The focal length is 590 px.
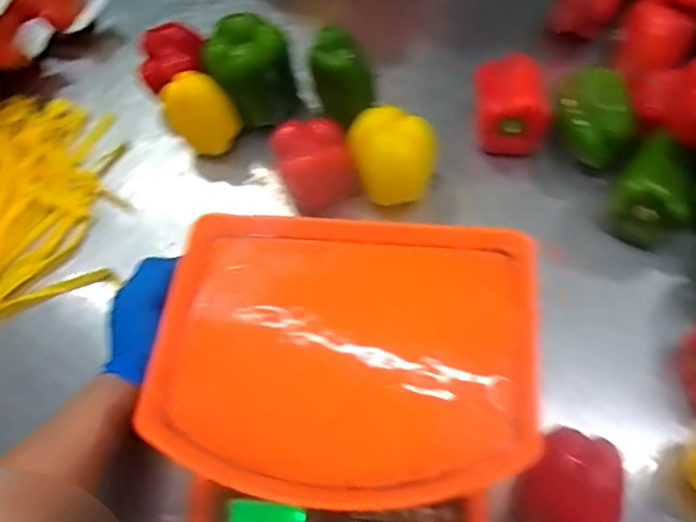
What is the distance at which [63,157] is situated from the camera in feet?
2.367

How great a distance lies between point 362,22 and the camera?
0.834 m

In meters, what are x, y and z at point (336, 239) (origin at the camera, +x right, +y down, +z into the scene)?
(-0.007, -0.018, 0.506)

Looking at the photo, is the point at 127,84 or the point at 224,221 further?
the point at 127,84

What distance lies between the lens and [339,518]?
17.94 inches

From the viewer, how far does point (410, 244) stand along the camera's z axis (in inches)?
19.79

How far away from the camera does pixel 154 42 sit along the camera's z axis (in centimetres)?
69.4

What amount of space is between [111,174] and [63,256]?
0.111 m

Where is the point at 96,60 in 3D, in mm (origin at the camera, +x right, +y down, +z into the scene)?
(-320, -260, 798)

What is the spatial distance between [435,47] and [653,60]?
0.957 feet

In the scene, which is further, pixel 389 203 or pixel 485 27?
pixel 485 27

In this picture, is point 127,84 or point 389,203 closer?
point 389,203

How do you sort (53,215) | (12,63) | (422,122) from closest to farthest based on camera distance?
1. (422,122)
2. (53,215)
3. (12,63)

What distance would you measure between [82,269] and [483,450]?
1.487ft

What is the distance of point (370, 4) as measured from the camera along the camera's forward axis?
0.839 m

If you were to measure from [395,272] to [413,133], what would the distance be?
0.589ft

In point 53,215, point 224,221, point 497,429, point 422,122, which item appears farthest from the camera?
point 53,215

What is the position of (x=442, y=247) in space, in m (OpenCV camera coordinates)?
(0.082, -0.012, 0.499)

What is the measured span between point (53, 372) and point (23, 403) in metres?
0.036

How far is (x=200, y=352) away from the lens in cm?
47.3

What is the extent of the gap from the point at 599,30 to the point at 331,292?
50.0 centimetres

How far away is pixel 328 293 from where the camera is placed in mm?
519

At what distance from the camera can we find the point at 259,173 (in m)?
0.699
